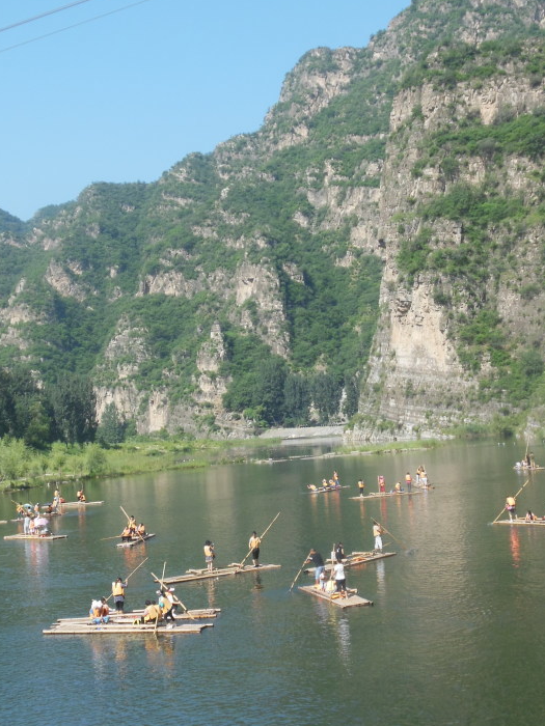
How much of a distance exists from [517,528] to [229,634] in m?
20.0

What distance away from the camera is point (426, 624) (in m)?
30.8

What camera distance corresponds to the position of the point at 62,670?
3025cm

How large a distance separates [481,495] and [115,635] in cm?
3233

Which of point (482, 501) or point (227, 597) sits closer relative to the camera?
point (227, 597)

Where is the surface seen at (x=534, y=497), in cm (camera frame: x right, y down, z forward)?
(1458, 746, 5593)

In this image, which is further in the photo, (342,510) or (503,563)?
(342,510)

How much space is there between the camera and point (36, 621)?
120 feet

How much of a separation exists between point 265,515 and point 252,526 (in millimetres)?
4564

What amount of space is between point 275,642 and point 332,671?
154 inches

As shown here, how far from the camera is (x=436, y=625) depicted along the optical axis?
100 ft

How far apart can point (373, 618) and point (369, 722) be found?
9322 mm

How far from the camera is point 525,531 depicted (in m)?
46.4

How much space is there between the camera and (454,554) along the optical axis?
42344mm

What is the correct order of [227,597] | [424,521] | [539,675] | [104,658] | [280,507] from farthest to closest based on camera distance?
[280,507]
[424,521]
[227,597]
[104,658]
[539,675]

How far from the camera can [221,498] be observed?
250 feet

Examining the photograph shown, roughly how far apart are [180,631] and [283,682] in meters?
7.16

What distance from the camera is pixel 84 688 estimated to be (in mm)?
28348

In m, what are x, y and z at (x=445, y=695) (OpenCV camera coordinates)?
(4.16, 7.96, 24.38)

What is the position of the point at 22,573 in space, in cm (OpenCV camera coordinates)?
(-1189, 995, 4804)

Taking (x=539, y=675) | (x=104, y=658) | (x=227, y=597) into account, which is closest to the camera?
(x=539, y=675)

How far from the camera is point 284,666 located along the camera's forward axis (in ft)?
92.6

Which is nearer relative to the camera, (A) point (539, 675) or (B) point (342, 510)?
(A) point (539, 675)
